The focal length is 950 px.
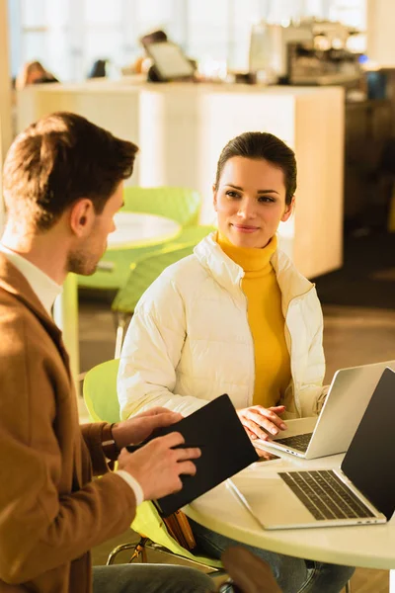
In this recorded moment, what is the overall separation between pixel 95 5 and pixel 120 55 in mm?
660

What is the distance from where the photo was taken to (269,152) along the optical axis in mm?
2332

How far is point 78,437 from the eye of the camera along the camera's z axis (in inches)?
59.8

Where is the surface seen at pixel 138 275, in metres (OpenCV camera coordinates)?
(-0.25, -0.09, 4.04)

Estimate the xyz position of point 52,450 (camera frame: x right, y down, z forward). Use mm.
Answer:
(-211, 224, 1382)

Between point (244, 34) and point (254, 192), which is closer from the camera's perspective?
point (254, 192)

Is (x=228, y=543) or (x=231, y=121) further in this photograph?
(x=231, y=121)

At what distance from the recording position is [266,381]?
7.59 ft

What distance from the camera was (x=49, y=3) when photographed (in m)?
11.3

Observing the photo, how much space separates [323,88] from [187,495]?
5.63m

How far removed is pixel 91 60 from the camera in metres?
11.5

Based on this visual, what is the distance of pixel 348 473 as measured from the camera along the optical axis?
1807 millimetres

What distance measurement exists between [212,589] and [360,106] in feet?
24.5

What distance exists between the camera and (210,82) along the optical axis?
23.2 ft

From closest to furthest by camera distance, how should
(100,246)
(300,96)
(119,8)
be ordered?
(100,246) < (300,96) < (119,8)

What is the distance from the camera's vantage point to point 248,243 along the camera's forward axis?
7.63 feet

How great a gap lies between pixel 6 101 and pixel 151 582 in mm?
3330

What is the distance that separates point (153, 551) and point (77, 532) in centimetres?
179

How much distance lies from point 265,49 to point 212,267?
5.45 metres

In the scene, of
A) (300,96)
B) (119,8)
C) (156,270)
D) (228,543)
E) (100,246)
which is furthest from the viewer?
(119,8)

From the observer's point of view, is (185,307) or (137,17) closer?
(185,307)

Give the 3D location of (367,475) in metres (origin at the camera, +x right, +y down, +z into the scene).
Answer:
(0.31, 0.33, 1.73)

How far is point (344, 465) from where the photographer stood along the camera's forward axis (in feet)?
6.01
